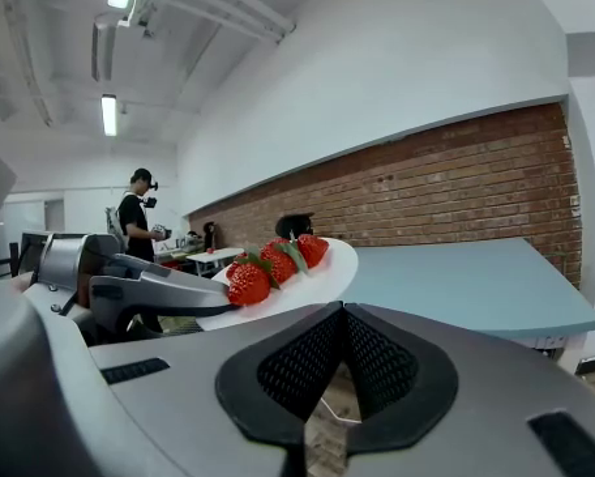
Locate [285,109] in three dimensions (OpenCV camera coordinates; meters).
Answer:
(-0.144, -1.050, 1.432)

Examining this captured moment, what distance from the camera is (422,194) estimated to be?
3.099ft

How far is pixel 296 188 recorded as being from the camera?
166.5 cm

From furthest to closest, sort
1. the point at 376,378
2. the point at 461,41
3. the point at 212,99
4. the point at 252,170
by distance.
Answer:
the point at 212,99
the point at 252,170
the point at 461,41
the point at 376,378

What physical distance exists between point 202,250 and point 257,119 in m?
2.226

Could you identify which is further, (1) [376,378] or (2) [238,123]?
(2) [238,123]

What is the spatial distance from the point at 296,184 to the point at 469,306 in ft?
4.919

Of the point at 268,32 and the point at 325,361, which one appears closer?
the point at 325,361

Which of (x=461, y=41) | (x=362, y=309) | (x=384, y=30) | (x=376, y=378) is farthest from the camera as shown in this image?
(x=384, y=30)

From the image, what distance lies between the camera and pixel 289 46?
1285 mm

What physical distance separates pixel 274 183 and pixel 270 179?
0.072 m

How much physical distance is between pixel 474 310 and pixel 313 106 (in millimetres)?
1461

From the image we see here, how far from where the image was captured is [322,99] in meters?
1.154

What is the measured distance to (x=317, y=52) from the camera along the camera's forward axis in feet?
3.587

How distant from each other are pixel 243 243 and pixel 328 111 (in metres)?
1.861

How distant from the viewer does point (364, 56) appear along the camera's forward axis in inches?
33.79

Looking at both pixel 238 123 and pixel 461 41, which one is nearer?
pixel 461 41

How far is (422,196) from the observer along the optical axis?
94.8 cm

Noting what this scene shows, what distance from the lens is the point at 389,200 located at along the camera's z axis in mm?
1100

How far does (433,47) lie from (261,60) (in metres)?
1.716

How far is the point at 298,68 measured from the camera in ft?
4.120

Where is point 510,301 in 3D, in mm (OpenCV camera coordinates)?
(492, 181, 303)

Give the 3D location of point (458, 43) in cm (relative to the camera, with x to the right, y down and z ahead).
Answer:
(76.2, -96.6, 47.3)
